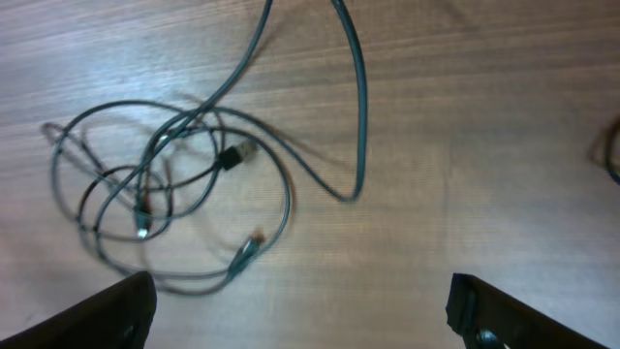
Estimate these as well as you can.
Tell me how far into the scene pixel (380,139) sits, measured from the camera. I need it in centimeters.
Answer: About 23.6cm.
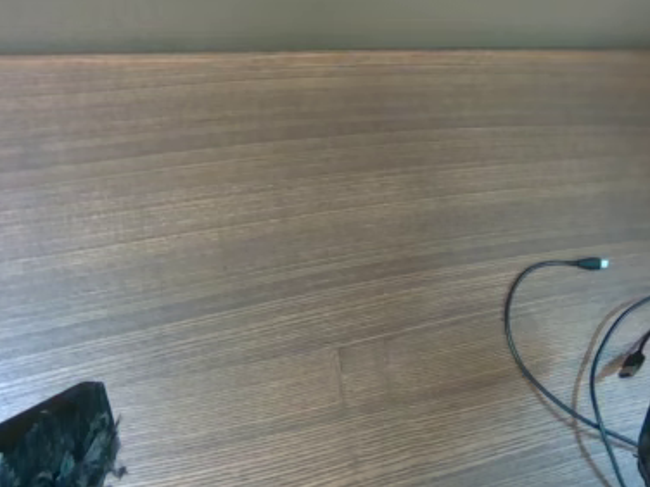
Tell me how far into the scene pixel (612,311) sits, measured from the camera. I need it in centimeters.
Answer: About 47.2cm.
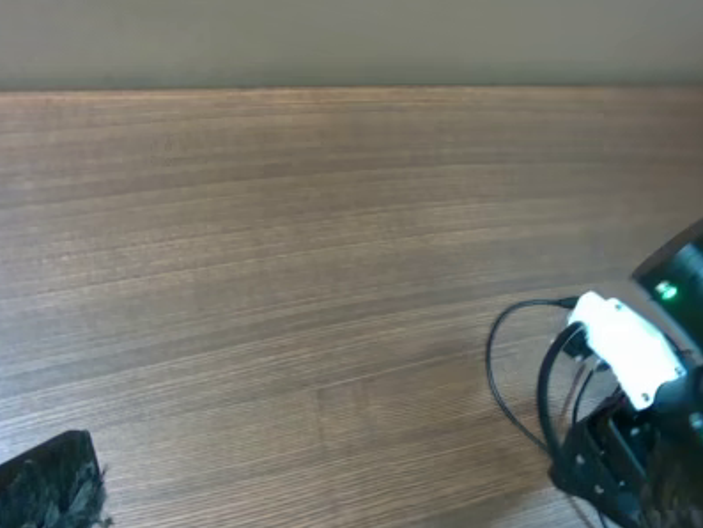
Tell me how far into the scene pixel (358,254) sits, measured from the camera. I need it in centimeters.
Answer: About 48.2cm.
